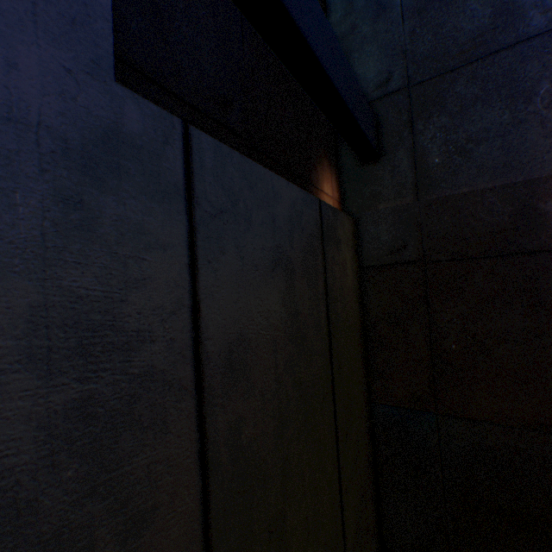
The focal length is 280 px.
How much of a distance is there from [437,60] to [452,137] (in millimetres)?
536

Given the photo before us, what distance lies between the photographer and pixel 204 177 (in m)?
0.82

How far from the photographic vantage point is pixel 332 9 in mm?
2217

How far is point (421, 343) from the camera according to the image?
1.87m

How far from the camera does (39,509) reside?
454 millimetres

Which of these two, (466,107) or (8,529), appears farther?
(466,107)

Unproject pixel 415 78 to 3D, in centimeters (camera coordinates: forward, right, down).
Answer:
(189, 96, -136)

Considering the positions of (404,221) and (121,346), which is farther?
(404,221)

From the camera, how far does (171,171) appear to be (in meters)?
0.72

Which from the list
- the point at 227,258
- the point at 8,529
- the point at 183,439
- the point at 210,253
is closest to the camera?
the point at 8,529

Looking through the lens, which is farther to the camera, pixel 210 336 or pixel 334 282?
pixel 334 282

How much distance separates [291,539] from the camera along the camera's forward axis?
1.06 m

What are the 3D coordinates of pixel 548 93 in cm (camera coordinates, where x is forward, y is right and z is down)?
(153, 152, -101)

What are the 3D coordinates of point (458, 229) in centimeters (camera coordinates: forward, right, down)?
(176, 116, -29)

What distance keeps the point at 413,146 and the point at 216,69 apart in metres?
1.45

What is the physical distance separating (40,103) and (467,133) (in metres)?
2.13

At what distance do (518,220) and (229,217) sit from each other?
1715mm

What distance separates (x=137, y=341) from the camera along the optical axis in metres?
0.61

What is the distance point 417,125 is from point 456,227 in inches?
29.5

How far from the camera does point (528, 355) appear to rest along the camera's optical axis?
1.58 meters

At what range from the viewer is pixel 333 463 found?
144cm

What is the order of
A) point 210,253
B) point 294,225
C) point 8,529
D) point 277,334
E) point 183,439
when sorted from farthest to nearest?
point 294,225 → point 277,334 → point 210,253 → point 183,439 → point 8,529

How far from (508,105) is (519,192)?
0.52 m
